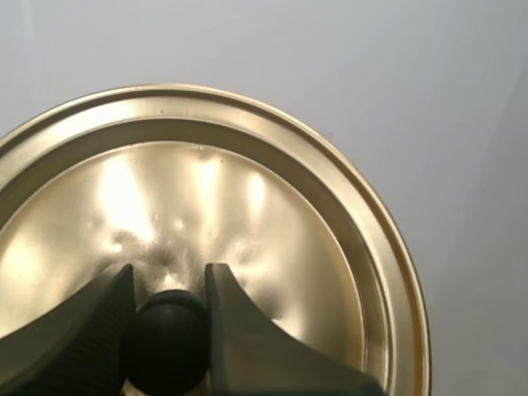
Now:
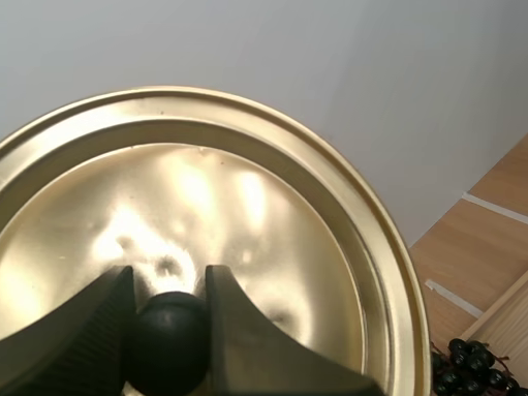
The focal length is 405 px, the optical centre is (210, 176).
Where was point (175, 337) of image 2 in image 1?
moved
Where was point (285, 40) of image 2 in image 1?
[400, 190]
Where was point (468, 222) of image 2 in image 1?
out of view
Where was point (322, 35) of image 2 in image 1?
[438, 185]
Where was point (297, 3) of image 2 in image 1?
[411, 156]
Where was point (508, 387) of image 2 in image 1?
out of view
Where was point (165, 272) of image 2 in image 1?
moved
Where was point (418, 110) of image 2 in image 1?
out of view
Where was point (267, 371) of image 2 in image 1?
on the gripper
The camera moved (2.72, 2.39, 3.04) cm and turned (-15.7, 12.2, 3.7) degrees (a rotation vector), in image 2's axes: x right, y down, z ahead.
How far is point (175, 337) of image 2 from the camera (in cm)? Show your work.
Same point in image 1: it moved, so can't triangulate
Depth ~ 11.2 cm
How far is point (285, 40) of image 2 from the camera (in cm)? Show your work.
Same point in image 1: (400, 190)
Lens distortion: small
Without the rotation = (400, 190) rotated by (15.7, -12.2, -3.7) degrees = (304, 71)
Shift in y = 71 - 40 = 31 px
Pixels from centre = 71 - 176 = -105 px
Depth = (focal length * move down - pixels from centre * move ahead) / shift = (405 * 2.39 - (-105) * 3.04) / 31 = (967.95 - (-319.2)) / 31 = 1287.15 / 31 = 41.5 cm
